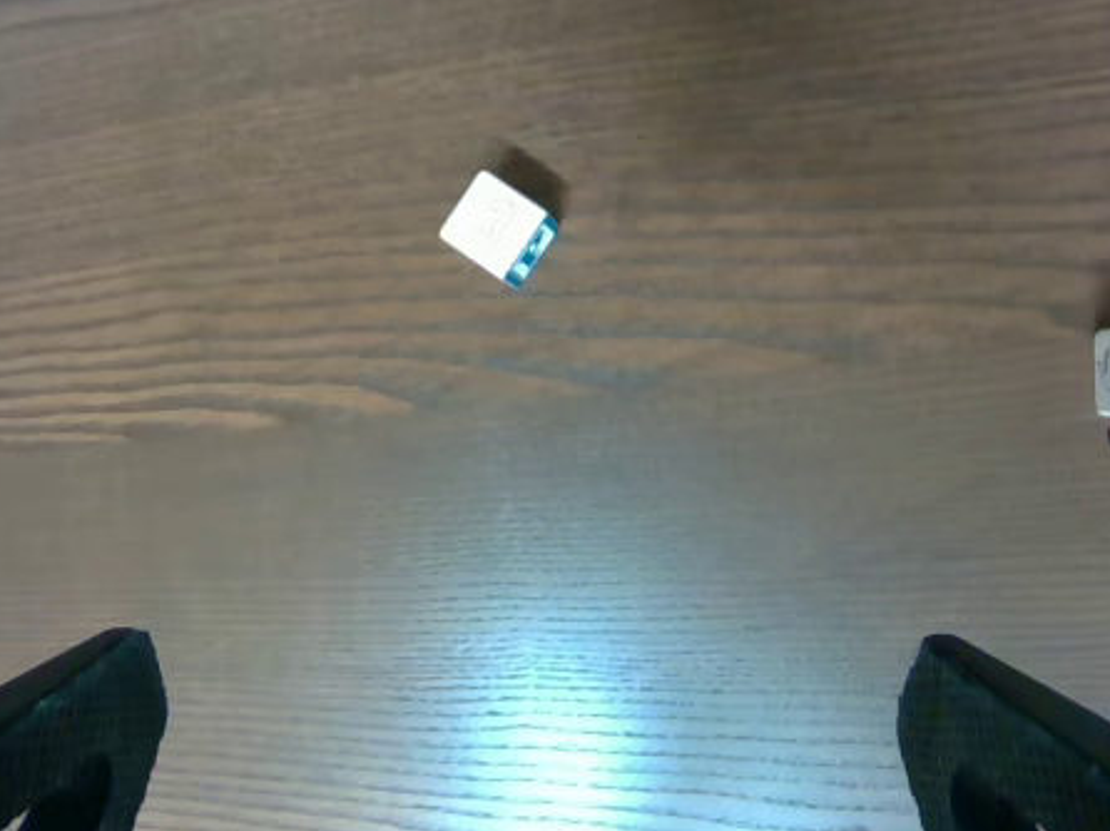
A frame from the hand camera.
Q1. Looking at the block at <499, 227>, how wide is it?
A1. 3.6 centimeters

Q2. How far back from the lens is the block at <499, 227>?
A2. 29.7 centimeters

